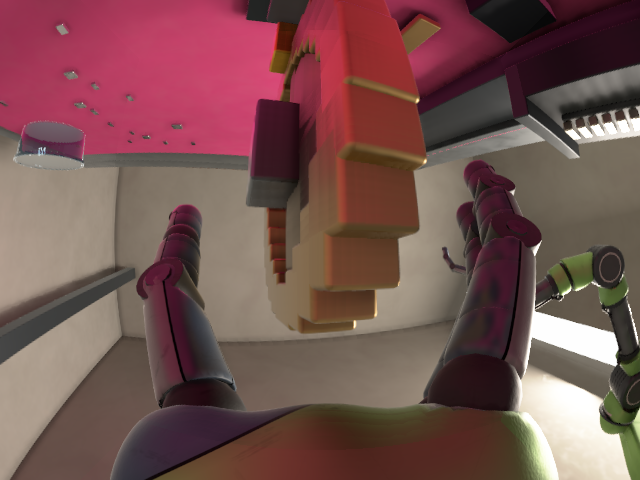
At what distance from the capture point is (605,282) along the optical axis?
354 mm

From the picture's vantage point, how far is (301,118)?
11.5 centimetres

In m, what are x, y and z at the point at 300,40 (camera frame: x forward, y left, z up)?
(0.112, 0.010, 0.103)

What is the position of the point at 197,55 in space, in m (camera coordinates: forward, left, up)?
(0.255, 0.153, 0.231)

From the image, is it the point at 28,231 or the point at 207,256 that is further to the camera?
the point at 207,256

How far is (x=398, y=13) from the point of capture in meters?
0.18

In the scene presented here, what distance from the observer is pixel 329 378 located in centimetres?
132.7

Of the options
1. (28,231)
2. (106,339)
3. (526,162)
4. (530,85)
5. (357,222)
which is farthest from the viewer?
(526,162)

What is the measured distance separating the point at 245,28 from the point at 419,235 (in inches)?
82.57

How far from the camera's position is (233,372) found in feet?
4.26

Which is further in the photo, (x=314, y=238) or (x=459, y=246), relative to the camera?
(x=459, y=246)

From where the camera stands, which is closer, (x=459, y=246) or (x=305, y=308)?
(x=305, y=308)

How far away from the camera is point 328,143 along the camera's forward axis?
0.211ft

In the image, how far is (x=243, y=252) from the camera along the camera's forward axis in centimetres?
169.1

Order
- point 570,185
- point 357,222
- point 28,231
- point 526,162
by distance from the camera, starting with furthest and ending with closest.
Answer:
point 526,162
point 570,185
point 28,231
point 357,222

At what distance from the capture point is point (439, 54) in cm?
23.7

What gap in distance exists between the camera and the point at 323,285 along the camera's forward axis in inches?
2.56

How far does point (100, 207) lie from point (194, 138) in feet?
3.76

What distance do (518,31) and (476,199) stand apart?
208mm

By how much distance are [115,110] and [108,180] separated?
128.2cm

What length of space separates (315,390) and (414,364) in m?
0.67

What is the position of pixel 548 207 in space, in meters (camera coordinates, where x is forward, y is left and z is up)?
(1.543, -1.785, 0.254)

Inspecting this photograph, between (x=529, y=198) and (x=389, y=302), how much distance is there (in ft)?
4.87
